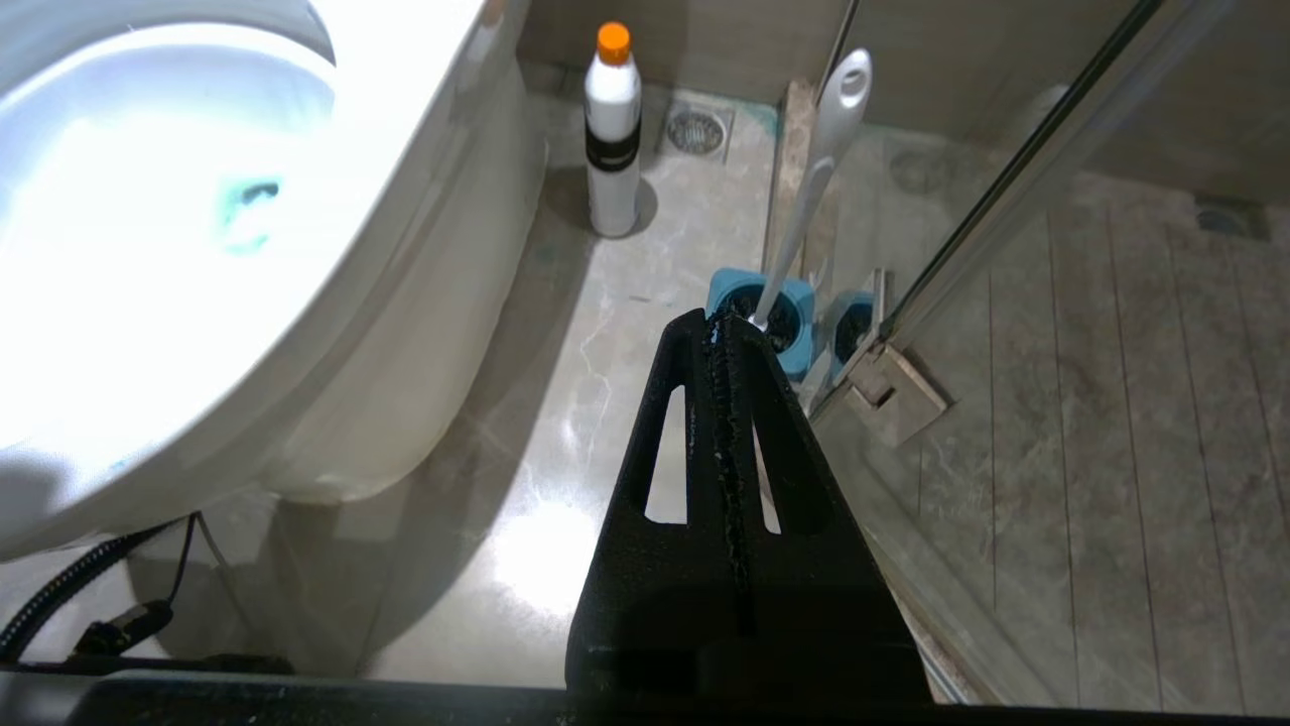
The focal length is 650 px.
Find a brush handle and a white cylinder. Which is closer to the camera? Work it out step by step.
Brush handle: pixel (844, 99), depth ≈ 37.5 cm
White cylinder: pixel (611, 87), depth ≈ 64.1 cm
Depths: 37.5 < 64.1
Closer: brush handle
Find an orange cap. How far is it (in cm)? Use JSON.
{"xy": [611, 38], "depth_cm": 61.2}
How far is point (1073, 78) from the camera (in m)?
0.246
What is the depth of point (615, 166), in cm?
72.1
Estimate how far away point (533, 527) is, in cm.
69.3
